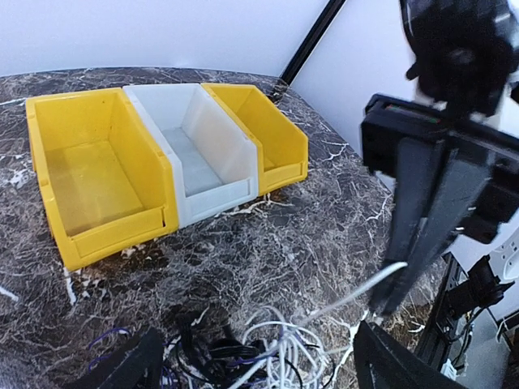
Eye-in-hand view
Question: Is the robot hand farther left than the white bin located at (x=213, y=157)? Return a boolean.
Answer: False

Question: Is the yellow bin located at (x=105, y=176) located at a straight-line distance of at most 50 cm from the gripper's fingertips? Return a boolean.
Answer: True

